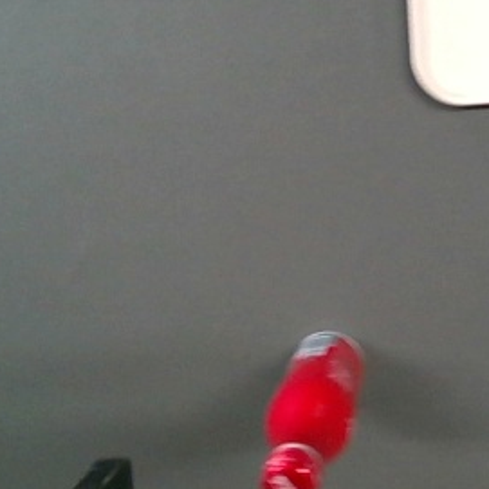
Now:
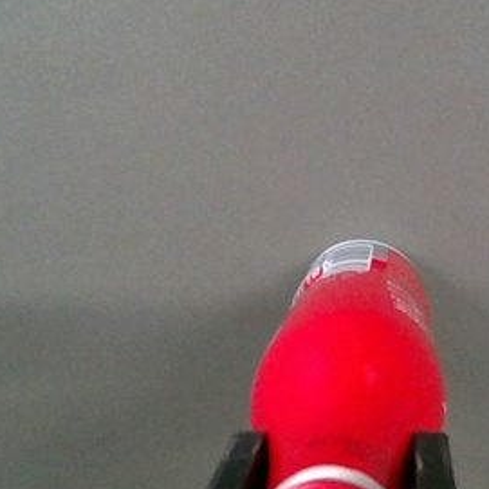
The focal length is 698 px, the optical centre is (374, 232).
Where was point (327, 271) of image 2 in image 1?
[304, 354]
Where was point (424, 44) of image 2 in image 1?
[349, 226]
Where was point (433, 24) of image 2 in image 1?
[353, 215]
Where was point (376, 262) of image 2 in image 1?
[330, 348]
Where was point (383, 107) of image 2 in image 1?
[330, 260]
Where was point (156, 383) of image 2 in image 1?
[217, 418]
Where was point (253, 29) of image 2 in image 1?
[257, 225]
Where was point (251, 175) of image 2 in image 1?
[262, 302]
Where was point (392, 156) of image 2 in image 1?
[337, 286]
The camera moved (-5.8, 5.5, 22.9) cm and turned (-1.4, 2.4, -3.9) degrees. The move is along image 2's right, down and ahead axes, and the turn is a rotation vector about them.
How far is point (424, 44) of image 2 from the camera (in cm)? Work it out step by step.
Match in image 1: (349, 226)
Lens distortion: small
With the camera's turn undone = (349, 226) rotated by (1.4, -2.4, 3.9) degrees = (321, 206)
Disparity in y = 206 - 44 = 162 px
Pixels from centre = 206 - 232 = -26 px
Depth = (focal length · move down - pixels from centre · move ahead) / disparity = (698 · 5.5 - (-26) · 22.9) / 162 = (3839 - (-595.4)) / 162 = 4434.4 / 162 = 27.4 cm
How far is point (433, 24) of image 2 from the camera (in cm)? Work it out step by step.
Match in image 1: (353, 215)
Lens distortion: small
With the camera's turn undone = (353, 215) rotated by (1.4, -2.4, 3.9) degrees = (325, 195)
Disparity in y = 195 - 24 = 171 px
Pixels from centre = 195 - 232 = -37 px
Depth = (focal length · move down - pixels from centre · move ahead) / disparity = (698 · 5.5 - (-37) · 22.9) / 171 = (3839 - (-847.3)) / 171 = 4686.3 / 171 = 27.4 cm
